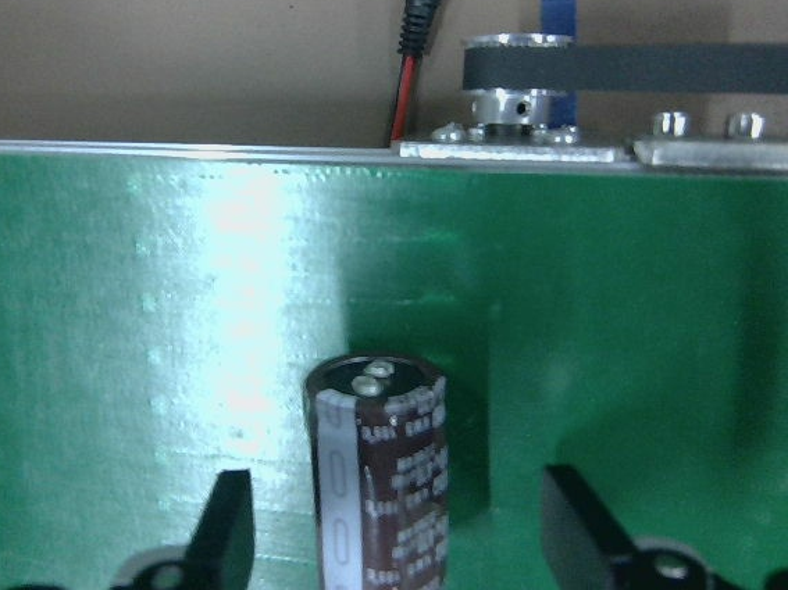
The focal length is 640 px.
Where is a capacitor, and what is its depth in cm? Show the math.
Location: (378, 481)
Endpoints: (313, 472), (448, 472)
Apparent size = 448 - 313 = 135 px
Physical size ~ 3.0 cm
Distance = focal length * physical size / apparent size = 640 * 3.0 / 135 = 14.2 cm
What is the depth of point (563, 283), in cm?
14.1
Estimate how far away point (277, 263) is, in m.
0.156
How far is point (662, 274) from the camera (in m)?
0.135
